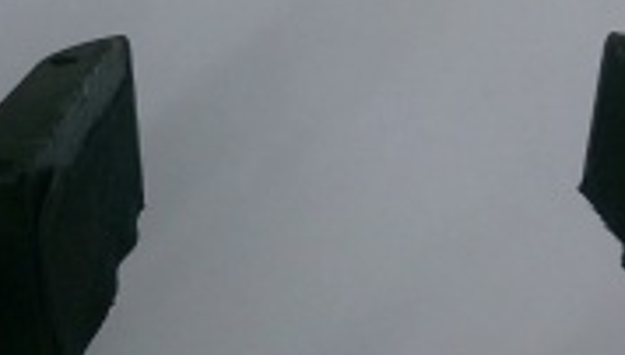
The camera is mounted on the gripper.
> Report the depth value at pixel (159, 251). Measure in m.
approximately 0.238 meters
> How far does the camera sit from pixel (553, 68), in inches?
approximately 10.4 inches
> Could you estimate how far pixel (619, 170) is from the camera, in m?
approximately 0.102 meters
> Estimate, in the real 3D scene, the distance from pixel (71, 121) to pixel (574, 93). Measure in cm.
approximately 21.4 centimeters
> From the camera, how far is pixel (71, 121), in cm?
approximately 8.5 centimeters
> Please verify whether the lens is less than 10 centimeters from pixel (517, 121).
no
